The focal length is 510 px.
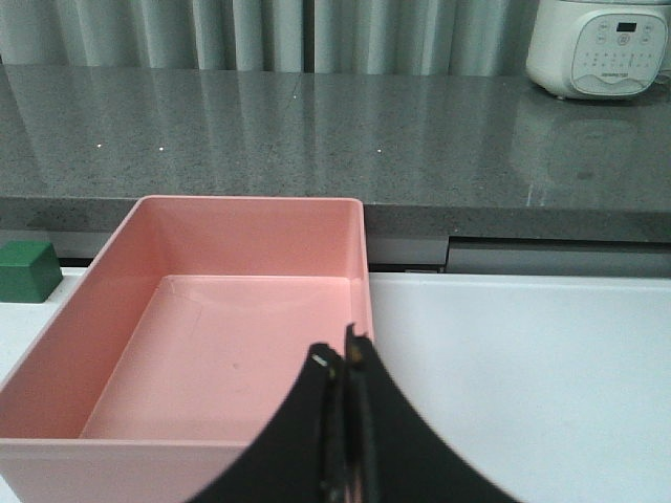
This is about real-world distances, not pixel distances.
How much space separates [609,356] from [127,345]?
1.531 feet

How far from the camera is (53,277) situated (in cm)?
58.0

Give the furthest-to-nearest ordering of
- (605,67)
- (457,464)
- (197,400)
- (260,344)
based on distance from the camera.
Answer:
(605,67) → (260,344) → (197,400) → (457,464)

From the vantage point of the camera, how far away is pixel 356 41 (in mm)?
1132

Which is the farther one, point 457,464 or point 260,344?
point 260,344

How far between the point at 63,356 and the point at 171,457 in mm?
149

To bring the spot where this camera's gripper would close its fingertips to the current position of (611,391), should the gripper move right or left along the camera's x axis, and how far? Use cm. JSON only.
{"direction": "right", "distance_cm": 24.7}

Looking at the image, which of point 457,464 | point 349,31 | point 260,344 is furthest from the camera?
point 349,31

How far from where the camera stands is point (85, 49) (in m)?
1.132

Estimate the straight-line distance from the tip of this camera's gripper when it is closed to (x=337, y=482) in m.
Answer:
0.035

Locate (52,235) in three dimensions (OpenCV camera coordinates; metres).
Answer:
(-0.323, -0.005, 0.602)

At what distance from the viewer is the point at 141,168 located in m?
0.653

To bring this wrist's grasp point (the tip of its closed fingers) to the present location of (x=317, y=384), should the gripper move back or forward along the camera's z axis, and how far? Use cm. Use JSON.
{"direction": "back", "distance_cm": 2.4}

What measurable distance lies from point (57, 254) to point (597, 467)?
23.34 inches

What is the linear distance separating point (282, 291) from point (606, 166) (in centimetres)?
45.8

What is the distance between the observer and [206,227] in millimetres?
573

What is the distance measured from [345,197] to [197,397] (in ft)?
0.885

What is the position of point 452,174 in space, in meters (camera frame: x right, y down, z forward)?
(0.153, -0.083, 0.657)

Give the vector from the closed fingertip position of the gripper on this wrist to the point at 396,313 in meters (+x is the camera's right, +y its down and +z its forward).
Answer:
(0.066, 0.048, 0.437)

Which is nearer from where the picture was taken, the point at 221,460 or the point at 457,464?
the point at 457,464

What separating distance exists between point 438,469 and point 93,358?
0.434 meters

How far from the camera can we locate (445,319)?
1.796ft

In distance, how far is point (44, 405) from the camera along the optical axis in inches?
14.46

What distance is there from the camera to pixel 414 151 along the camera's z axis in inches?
28.59

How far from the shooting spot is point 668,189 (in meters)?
0.626

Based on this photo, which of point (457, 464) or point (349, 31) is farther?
point (349, 31)

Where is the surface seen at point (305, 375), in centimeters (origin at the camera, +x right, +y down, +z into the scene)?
(-0.5, 2.5, 9.6)
